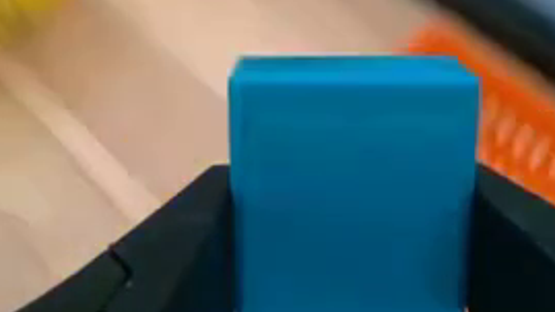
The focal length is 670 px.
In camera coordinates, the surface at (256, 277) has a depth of 9.7 cm.
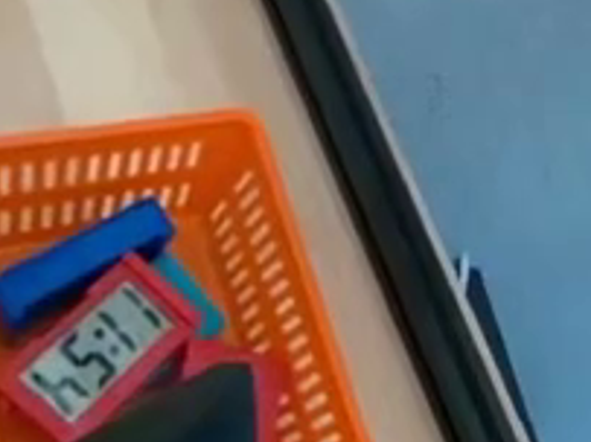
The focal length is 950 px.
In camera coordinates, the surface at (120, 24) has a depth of 40.9 cm.
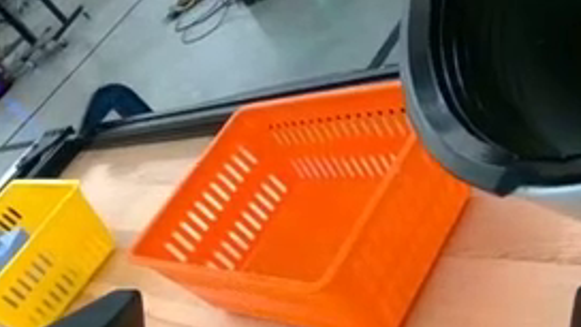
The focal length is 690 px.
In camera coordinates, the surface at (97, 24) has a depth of 467.5 cm.
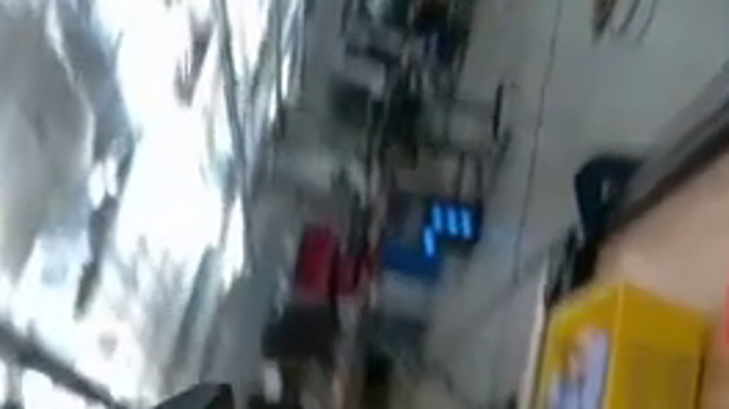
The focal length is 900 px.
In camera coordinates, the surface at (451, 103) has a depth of 519.9 cm.
